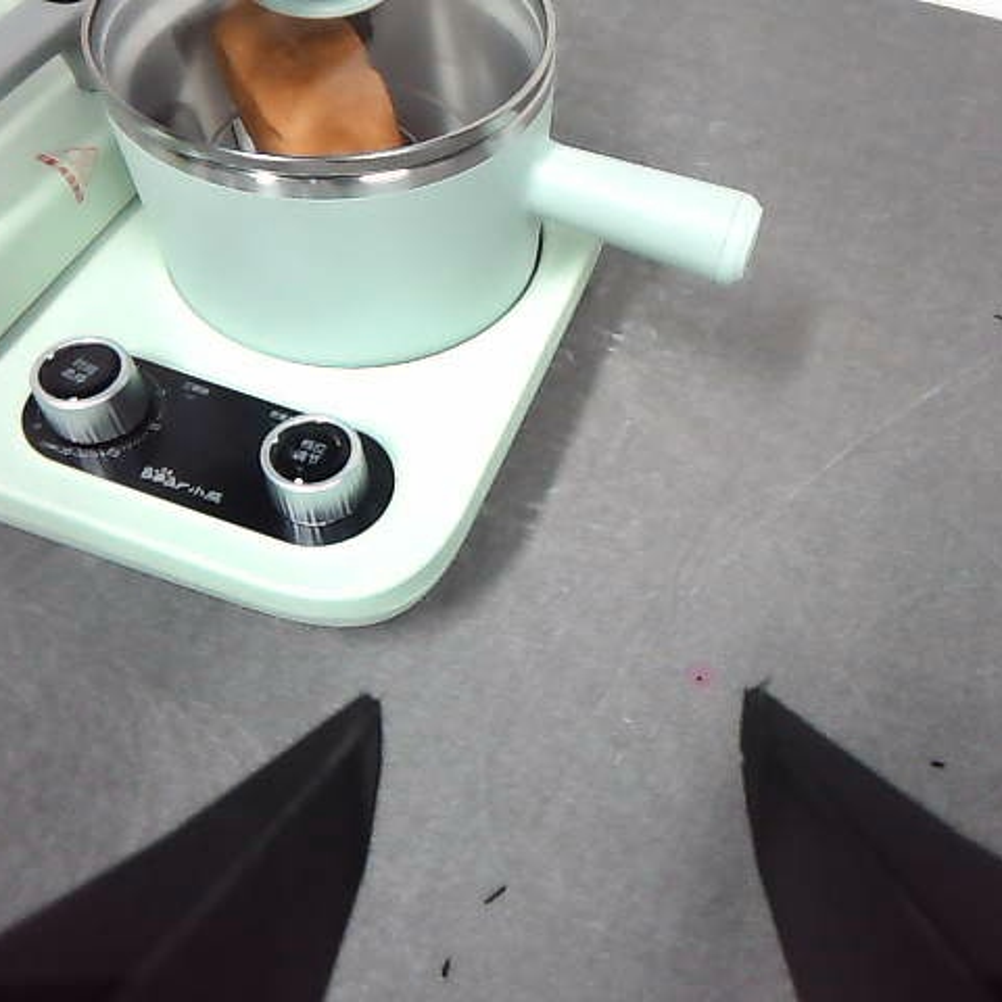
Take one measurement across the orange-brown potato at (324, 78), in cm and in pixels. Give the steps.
True size: about 5.5 cm
Edge pixels: (226, 78), (383, 78)
Size in the image = 383 - 226 = 157 px
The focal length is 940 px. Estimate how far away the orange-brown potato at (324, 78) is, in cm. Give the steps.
Depth = focal length * true size / size in the image = 940 * 5.5 / 157 = 32.9 cm
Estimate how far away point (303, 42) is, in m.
0.33
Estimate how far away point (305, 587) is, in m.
0.31
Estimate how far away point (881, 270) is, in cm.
49.3
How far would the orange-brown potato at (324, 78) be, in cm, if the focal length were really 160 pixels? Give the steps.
Depth = focal length * true size / size in the image = 160 * 5.5 / 157 = 5.6 cm
